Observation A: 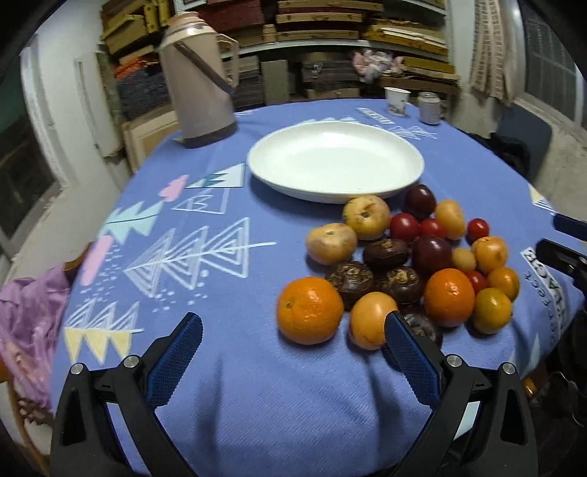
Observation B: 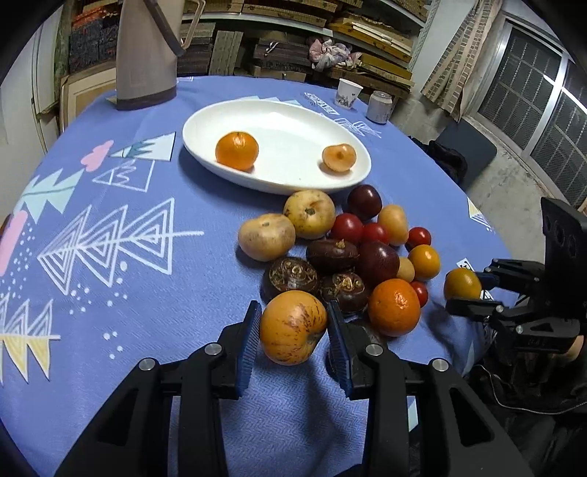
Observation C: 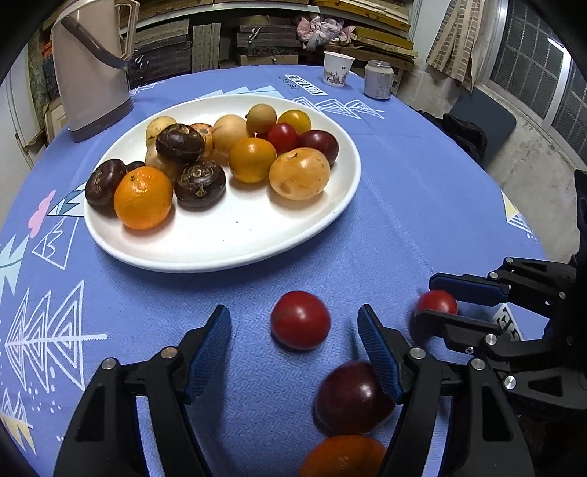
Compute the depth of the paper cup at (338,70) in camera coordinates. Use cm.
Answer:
Around 38.2 centimeters
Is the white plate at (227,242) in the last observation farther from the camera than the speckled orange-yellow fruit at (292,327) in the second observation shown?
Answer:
Yes
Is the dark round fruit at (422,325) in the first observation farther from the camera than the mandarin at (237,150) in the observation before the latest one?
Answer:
No
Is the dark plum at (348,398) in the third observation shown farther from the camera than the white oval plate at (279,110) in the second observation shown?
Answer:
No
